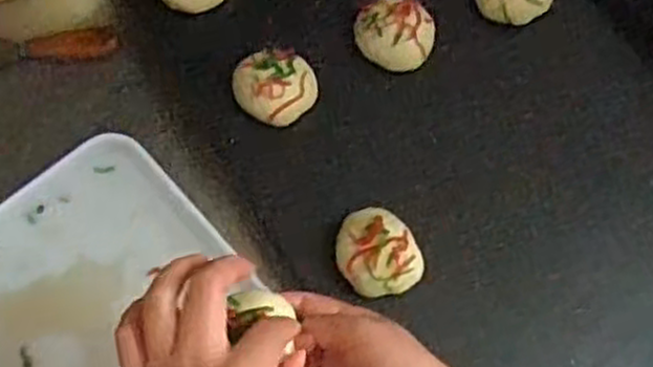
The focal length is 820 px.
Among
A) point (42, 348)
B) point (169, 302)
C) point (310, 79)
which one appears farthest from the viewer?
point (310, 79)

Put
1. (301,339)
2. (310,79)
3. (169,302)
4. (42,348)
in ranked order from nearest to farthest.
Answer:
(169,302)
(301,339)
(42,348)
(310,79)

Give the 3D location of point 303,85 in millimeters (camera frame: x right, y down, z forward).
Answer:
(-20, -83, 698)

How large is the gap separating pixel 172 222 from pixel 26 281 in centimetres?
12.6

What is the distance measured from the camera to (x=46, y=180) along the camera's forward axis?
2.208 ft

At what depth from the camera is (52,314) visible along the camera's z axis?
645mm

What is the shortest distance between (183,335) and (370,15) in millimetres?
391

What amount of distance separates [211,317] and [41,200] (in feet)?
1.002

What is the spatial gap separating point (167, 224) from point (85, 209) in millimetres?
71

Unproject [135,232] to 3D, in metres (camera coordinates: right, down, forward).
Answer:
(-0.158, 0.040, 0.673)

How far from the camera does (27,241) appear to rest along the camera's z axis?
0.663 m

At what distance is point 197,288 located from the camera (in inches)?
17.08

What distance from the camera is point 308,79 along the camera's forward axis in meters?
0.699

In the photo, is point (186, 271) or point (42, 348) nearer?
point (186, 271)

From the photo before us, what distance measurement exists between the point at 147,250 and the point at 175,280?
0.791ft

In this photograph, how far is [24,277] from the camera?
65.2cm

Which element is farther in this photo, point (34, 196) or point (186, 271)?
point (34, 196)

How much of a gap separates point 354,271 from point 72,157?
0.833 feet

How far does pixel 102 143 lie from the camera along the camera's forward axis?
67.6 cm

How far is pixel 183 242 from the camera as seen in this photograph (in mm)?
669

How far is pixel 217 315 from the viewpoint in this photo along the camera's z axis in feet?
1.412

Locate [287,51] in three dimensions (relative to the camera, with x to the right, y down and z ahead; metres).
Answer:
(-0.033, -0.113, 0.705)

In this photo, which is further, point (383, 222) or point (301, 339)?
point (383, 222)
